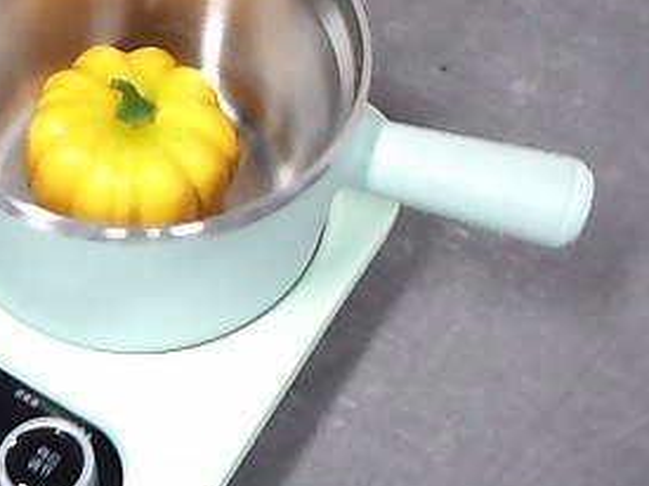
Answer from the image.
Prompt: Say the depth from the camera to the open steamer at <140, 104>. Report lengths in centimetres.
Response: 37.6 cm

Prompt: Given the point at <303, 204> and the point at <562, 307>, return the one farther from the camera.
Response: the point at <562, 307>

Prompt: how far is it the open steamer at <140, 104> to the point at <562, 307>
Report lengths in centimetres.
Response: 22.1 cm

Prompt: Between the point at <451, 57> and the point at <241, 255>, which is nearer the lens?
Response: the point at <241, 255>

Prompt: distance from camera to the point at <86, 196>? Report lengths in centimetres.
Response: 36.6 cm

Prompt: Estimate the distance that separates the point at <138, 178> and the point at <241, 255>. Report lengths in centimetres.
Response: 5.0 cm

